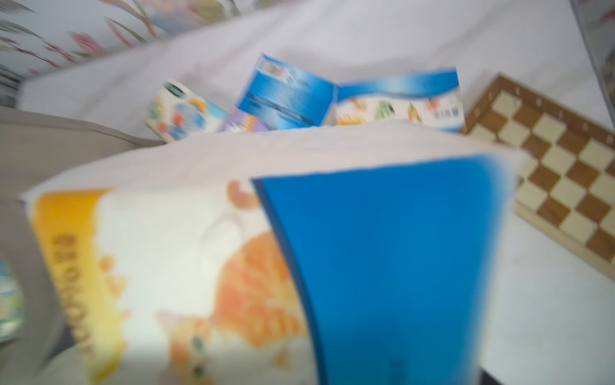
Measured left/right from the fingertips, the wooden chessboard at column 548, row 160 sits 287 mm right.
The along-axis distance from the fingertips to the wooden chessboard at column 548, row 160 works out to 175 mm.
